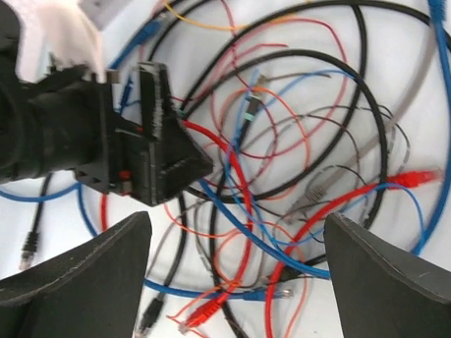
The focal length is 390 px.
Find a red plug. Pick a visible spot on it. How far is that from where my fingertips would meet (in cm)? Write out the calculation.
Where the fingertips would meet: pixel (235, 220), depth ≈ 14.9 cm
Red plug: pixel (415, 179), depth ≈ 30.2 cm
Forward = object depth - fingertip depth = 30.2 - 14.9 = 15.3 cm
Right of the fingertips ≈ 14.0 cm
Down from the fingertips ≈ -1.5 cm
Straight-line distance = √(forward² + right² + down²) = √(15.3² + 14.0² + (-1.5)²) = 20.8 cm
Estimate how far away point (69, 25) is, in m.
0.25
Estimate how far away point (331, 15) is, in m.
0.35
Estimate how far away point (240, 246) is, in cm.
35.6
